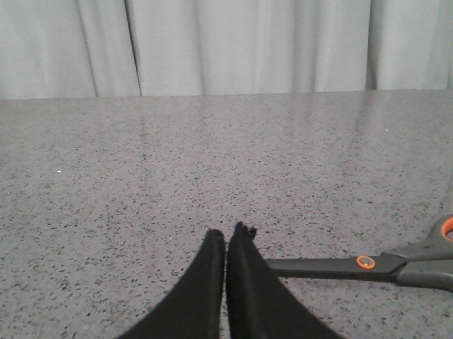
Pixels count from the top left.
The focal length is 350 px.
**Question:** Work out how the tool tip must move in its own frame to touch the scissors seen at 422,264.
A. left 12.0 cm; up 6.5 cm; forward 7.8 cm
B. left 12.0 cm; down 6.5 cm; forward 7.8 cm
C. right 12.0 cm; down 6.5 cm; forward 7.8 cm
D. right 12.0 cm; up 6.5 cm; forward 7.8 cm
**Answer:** C. right 12.0 cm; down 6.5 cm; forward 7.8 cm

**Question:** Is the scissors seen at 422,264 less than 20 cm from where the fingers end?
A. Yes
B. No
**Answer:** A. Yes

